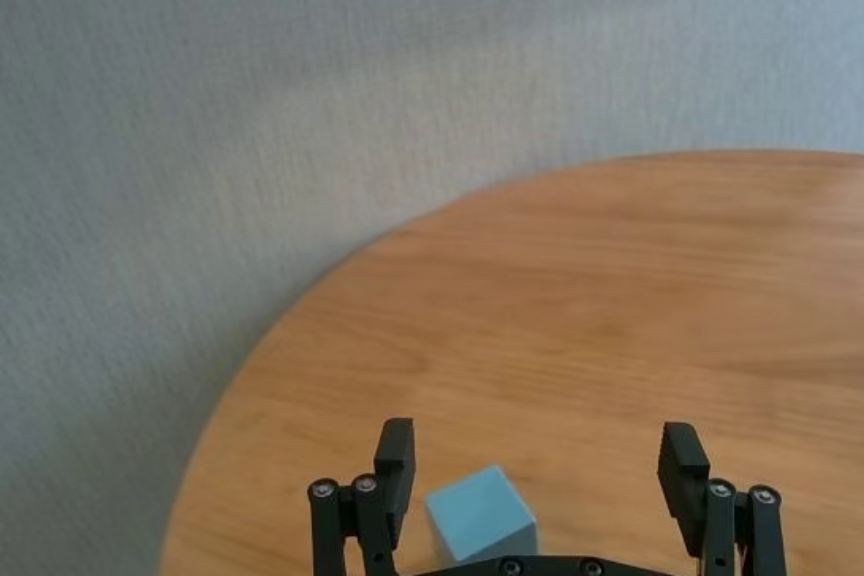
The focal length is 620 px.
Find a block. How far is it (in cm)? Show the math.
Position in the image: (478, 515)
Opposite edges: (434, 532), (527, 506)
Size in the image = √((527 − 434)² + (532 − 506)²) = 97 px
Real size ≈ 3.3 cm
Depth = focal length × real size ÷ size in the image = 620 × 3.3 ÷ 97 = 21.1 cm
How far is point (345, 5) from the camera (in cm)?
39.5
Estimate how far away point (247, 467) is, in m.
0.282
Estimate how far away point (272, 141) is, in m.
0.394
